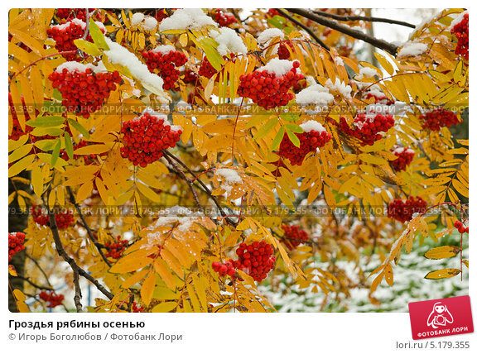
The distance separating the point at 243,63 and the red rowan berry cluster seen at 83,87 is roughly 9.4 inches.
The green leaf seen at 46,121 and the yellow autumn leaf seen at 442,252 are 25.3 inches apart.
From the lens, the green leaf seen at 46,121 is about 29.0 inches away.
The point at 197,28 and the point at 438,53 are 15.9 inches apart.
From the lens, the point at 197,28 is about 32.5 inches away.
Of the red rowan berry cluster seen at 83,87 and the point at 438,53, the one in front from the camera's view is the red rowan berry cluster seen at 83,87.
